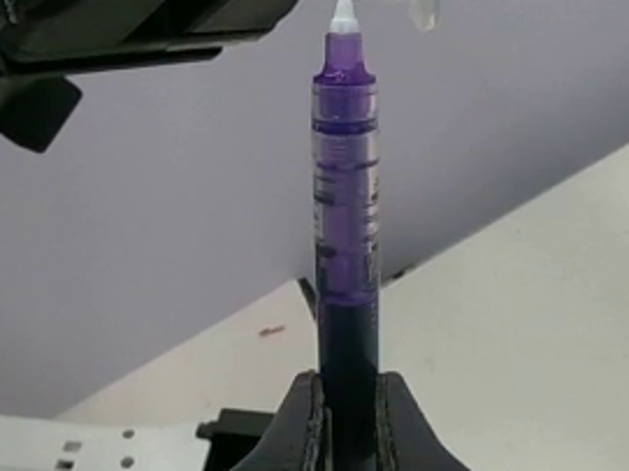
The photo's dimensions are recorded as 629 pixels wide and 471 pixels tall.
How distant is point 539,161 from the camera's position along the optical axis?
28.79 inches

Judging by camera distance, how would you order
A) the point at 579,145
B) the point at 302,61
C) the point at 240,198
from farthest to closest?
the point at 579,145, the point at 240,198, the point at 302,61

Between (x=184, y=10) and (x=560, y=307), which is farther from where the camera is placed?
(x=560, y=307)

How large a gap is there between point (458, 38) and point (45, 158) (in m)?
0.302

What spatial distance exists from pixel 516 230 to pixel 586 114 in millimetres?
122

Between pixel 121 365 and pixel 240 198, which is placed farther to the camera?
pixel 121 365

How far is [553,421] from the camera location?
53.7 centimetres

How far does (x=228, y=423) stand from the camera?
437 mm

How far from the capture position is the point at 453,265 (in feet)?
2.235

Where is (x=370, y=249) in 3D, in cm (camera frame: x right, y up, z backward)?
(0.8, -0.2, -13.6)

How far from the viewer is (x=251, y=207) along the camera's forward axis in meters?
0.692

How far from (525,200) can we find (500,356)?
0.640 ft

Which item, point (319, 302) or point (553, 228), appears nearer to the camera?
point (319, 302)

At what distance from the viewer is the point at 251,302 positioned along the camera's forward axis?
0.739 m

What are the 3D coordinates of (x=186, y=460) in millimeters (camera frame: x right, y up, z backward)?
(-59, -105, -424)

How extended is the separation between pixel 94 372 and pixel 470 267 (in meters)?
0.310

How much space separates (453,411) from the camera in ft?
1.901

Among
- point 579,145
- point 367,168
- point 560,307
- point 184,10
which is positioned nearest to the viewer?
point 367,168

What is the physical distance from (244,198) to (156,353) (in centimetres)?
15.4

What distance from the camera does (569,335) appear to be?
1.905ft

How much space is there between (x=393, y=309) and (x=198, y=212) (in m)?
0.161

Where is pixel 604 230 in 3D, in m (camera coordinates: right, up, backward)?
(0.205, 0.003, -0.634)

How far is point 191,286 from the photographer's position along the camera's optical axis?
716mm
